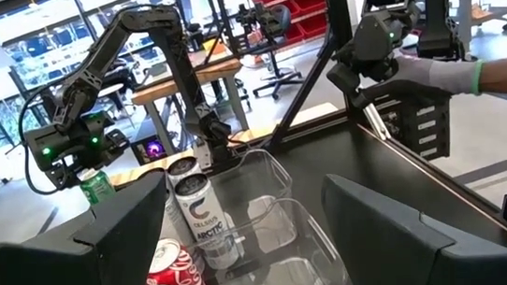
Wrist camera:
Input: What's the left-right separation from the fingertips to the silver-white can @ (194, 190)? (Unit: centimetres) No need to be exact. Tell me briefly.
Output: That's 5 centimetres left.
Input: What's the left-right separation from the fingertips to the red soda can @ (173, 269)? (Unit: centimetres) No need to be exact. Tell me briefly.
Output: That's 7 centimetres left.
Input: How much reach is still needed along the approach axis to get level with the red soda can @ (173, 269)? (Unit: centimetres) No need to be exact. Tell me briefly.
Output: Looks like 19 centimetres.
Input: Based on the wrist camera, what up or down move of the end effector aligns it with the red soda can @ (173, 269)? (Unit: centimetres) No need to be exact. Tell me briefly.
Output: I'd say 22 centimetres down.
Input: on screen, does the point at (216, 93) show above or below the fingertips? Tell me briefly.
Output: In the camera image, the point at (216, 93) is above the fingertips.
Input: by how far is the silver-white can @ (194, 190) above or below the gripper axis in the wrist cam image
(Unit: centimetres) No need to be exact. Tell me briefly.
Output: Target offset 17 centimetres down.
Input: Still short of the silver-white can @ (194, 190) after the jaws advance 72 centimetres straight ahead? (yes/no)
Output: no
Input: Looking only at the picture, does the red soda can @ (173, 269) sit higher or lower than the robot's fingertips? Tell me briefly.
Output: In the picture, the red soda can @ (173, 269) appears lower than the robot's fingertips.
